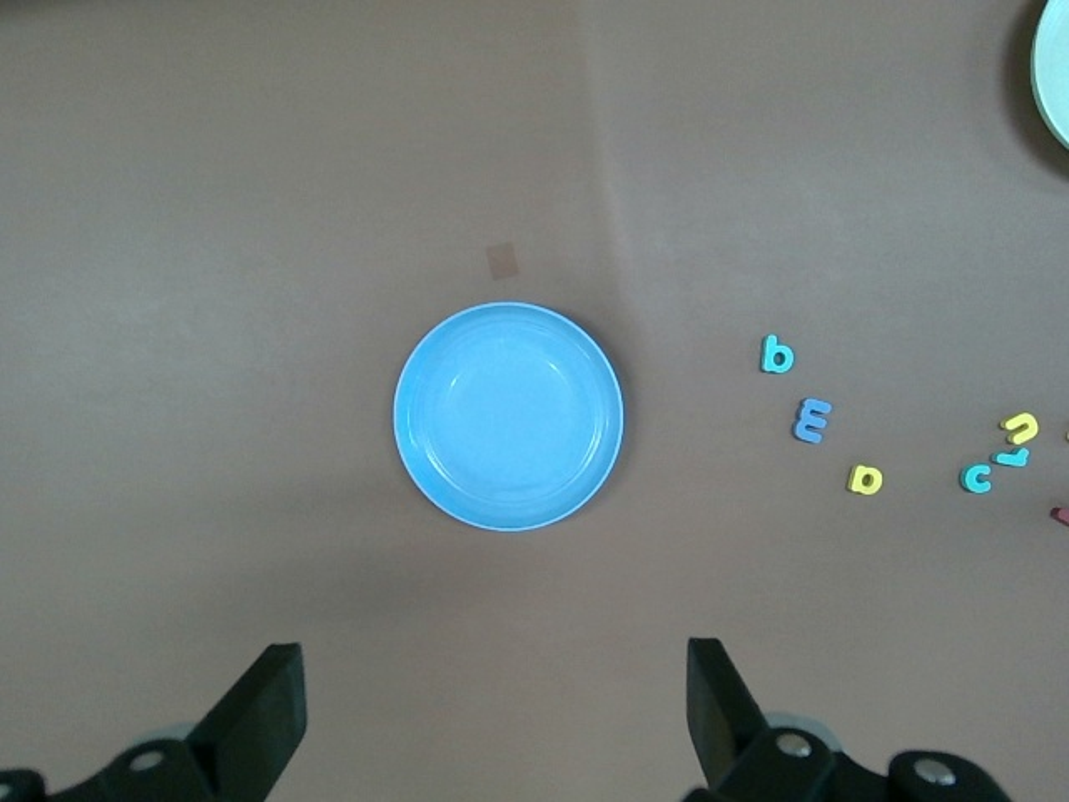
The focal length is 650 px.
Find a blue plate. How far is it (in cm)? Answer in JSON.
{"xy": [506, 401], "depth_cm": 57.3}
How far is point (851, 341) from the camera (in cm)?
55.9
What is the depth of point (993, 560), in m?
0.570
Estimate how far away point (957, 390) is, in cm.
55.8
